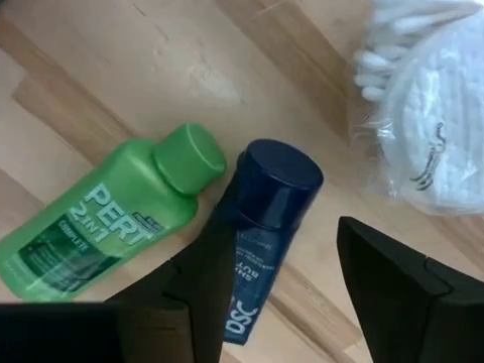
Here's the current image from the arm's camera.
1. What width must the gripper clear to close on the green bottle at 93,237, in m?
Somewhere near 0.033 m.
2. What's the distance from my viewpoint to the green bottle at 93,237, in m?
Looks like 0.115 m.
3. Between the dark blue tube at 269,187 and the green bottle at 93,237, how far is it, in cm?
roughly 6.6 cm
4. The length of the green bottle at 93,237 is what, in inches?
Roughly 3.8 in.
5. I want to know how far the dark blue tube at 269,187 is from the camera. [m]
It's 0.102 m away.
